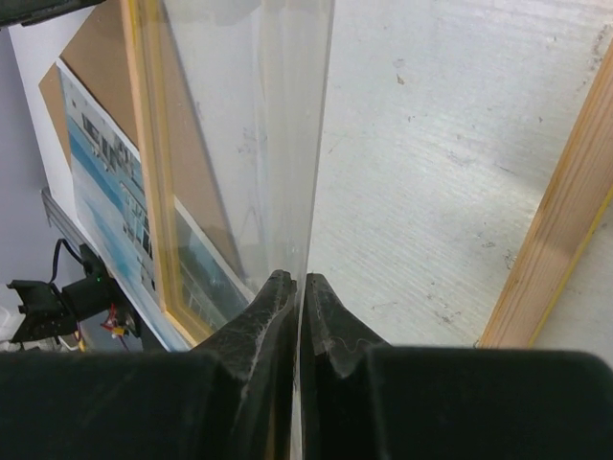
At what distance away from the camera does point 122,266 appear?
1.957 ft

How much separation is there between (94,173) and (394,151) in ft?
1.524

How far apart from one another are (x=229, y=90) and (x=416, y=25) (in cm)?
14.9

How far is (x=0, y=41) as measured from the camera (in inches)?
25.88

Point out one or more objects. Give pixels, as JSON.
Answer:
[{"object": "clear sheet", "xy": [285, 144]}]

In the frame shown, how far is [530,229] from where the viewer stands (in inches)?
6.88

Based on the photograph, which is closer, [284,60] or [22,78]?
[284,60]

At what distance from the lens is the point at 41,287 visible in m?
0.616

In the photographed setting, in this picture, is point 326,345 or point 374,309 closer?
point 326,345

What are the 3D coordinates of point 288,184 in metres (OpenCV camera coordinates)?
(-0.012, -0.030, 0.278)

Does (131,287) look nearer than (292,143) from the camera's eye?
No

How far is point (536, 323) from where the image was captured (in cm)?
18.6

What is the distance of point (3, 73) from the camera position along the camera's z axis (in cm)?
68.1

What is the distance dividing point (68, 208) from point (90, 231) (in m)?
0.117

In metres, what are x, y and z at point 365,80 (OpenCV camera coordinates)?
(0.030, -0.075, 0.209)

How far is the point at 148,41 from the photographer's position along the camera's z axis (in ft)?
1.066

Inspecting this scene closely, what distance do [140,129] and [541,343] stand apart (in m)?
0.338

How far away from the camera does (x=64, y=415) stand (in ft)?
0.101
